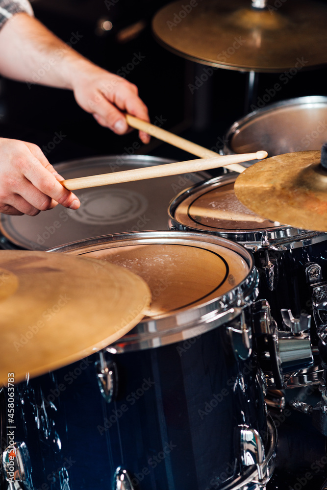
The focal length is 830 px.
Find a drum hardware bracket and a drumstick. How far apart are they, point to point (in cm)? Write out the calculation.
Drum hardware bracket: pixel (280, 344), depth ~ 118.1 cm
Drumstick: pixel (159, 171), depth ~ 122.1 cm
Offset in the image plane ~ 30.5 cm
Depth offset = 122.1 - 118.1 = 4.0 cm
Distance = sqrt(offset in the image plane**2 + depth offset**2) = sqrt(30.5**2 + 4.0**2) = 30.8 cm
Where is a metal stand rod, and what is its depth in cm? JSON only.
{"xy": [251, 91], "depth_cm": 217.4}
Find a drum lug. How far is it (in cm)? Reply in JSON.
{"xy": [240, 337], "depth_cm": 108.0}
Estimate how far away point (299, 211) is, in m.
1.102
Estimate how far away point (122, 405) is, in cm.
104.3
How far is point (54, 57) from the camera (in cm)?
164.3
